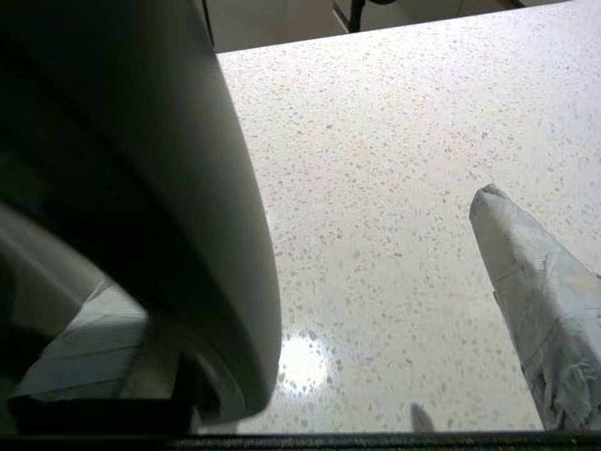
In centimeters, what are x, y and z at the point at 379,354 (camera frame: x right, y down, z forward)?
(4.1, 6.6, 20.4)

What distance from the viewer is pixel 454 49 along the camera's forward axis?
1.208ft

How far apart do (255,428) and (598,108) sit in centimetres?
34.7

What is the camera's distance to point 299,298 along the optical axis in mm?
223

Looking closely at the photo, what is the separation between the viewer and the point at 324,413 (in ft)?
0.617

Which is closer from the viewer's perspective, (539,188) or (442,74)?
(539,188)

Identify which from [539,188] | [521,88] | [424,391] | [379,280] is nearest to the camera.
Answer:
[424,391]

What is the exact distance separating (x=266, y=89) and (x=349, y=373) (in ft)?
0.774

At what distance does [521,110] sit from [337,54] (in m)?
0.162

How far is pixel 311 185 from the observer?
271 mm

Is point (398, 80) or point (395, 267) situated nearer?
point (395, 267)

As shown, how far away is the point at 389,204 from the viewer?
261 millimetres

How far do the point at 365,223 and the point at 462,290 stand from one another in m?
0.069

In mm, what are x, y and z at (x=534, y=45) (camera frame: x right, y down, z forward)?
(220, -169, 371)

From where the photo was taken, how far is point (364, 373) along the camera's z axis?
199mm

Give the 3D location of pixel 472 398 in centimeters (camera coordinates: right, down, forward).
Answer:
(8.3, 8.3, 19.1)

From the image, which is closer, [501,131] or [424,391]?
[424,391]

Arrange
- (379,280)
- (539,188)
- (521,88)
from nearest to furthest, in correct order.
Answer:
(379,280), (539,188), (521,88)

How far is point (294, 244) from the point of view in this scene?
9.59 inches

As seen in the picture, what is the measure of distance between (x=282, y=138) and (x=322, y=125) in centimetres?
3.3

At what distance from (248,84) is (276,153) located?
0.087m

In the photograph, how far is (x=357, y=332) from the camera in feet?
0.692

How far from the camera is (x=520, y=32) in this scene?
38.5 centimetres
